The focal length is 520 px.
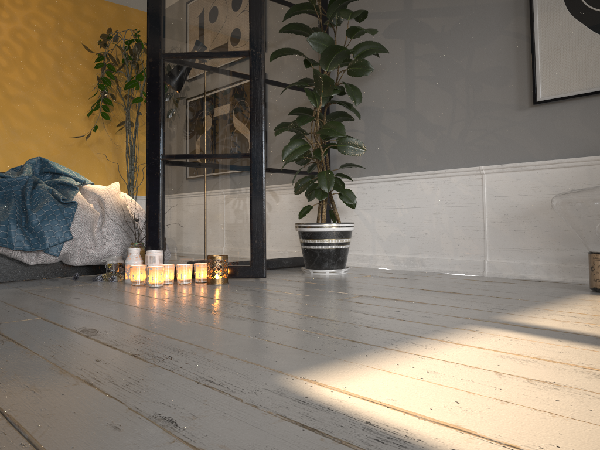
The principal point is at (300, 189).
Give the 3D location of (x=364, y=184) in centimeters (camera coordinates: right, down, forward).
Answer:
(43, -3, 349)

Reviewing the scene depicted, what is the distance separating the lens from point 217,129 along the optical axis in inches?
110

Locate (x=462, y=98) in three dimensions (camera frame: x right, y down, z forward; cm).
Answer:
(93, -52, 297)

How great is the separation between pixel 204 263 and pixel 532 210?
1.71 meters

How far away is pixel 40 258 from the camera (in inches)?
108

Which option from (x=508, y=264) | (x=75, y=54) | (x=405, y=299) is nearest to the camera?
(x=405, y=299)

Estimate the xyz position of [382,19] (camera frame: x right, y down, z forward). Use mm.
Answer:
(543, -1121, 3419)

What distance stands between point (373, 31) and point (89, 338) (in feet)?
6.34

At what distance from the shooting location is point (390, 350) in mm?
1231

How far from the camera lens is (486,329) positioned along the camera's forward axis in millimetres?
1457

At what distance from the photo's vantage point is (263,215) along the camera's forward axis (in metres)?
2.73

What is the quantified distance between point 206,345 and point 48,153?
14.1ft

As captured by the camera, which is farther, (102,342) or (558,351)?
(102,342)

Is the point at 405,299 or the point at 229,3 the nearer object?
the point at 405,299

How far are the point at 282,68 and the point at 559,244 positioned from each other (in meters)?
1.99

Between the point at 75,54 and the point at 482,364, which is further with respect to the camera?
the point at 75,54

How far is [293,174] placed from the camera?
11.4 feet

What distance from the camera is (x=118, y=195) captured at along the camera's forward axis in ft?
10.5

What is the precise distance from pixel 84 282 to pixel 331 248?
1.33 metres

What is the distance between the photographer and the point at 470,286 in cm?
235

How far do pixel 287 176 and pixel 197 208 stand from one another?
85cm

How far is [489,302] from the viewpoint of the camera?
6.27 feet

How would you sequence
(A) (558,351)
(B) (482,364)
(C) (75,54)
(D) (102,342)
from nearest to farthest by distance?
1. (B) (482,364)
2. (A) (558,351)
3. (D) (102,342)
4. (C) (75,54)
